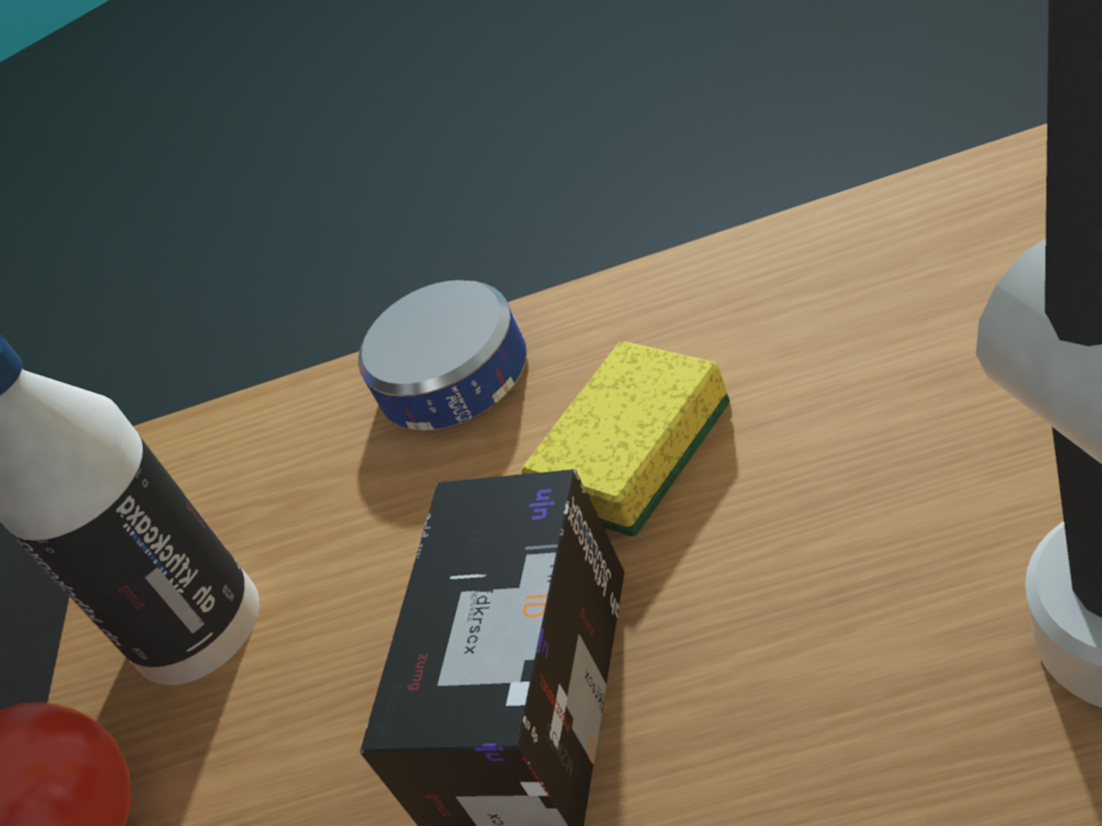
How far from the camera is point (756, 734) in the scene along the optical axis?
1.758 feet

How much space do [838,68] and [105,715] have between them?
1780 mm

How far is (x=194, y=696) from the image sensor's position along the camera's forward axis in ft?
2.12

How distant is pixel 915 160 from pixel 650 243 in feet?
1.27

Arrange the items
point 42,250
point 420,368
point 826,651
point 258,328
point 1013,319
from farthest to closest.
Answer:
point 42,250
point 258,328
point 420,368
point 826,651
point 1013,319

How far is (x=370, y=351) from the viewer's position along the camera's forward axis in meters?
0.73

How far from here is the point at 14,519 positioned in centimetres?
57.7

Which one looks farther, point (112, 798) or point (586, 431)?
point (586, 431)

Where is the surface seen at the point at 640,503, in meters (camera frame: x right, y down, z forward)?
(0.040, 0.040, 0.622)

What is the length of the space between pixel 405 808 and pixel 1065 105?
0.34 m

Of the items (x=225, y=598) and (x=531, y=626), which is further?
(x=225, y=598)

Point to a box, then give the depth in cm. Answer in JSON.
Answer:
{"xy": [500, 656], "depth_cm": 51.1}

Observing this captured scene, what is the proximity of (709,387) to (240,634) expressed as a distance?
0.817 ft

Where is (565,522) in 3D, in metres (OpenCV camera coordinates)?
(0.006, 0.043, 0.548)

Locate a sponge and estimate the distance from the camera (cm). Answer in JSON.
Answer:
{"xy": [634, 430], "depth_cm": 63.4}

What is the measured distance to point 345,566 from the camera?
67.4 cm

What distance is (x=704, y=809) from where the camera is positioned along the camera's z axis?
20.52 inches

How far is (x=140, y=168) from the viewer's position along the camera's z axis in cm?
271.1

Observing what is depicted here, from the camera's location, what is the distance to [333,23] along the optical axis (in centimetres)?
288.0
